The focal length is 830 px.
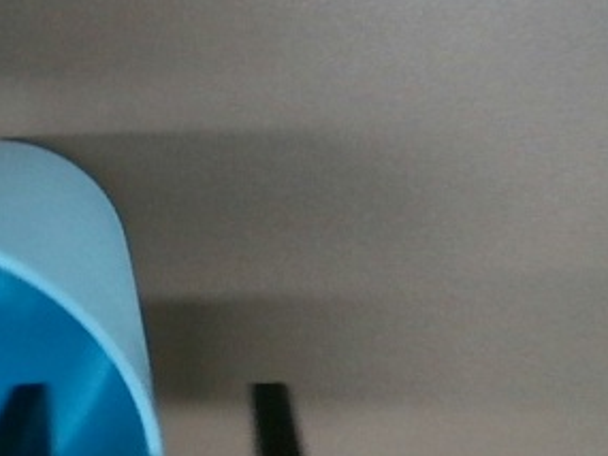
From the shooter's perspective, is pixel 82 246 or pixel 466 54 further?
pixel 466 54

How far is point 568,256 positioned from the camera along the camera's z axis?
20.6 cm

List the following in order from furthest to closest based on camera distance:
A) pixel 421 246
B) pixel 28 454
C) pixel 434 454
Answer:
pixel 434 454 → pixel 421 246 → pixel 28 454

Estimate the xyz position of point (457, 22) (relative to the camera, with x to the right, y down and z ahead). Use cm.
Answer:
(3.4, -4.6, 18.3)

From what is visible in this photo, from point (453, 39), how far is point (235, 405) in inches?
4.09

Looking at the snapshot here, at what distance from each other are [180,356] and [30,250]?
90 mm

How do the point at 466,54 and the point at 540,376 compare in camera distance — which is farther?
the point at 540,376

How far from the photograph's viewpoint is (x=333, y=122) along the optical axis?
0.188 meters

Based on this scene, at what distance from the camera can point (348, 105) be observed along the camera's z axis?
0.187 meters

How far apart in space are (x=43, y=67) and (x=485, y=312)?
11.9 centimetres

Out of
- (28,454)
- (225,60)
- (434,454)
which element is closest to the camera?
(28,454)

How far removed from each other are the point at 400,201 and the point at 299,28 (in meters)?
0.047

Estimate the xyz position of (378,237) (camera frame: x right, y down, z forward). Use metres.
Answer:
(0.017, 0.002, 0.199)

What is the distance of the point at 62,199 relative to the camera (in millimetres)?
158

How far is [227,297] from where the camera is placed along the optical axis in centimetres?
20.2

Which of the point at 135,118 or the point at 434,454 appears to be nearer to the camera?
the point at 135,118

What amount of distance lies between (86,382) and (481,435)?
10.0 cm

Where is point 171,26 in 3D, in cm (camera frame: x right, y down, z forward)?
(-2.9, -4.4, 17.7)

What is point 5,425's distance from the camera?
142 millimetres

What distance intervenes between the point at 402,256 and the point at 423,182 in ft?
0.062

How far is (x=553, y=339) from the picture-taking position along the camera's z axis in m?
0.213

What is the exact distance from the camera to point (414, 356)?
0.693 feet

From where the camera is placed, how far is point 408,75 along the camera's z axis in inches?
7.33
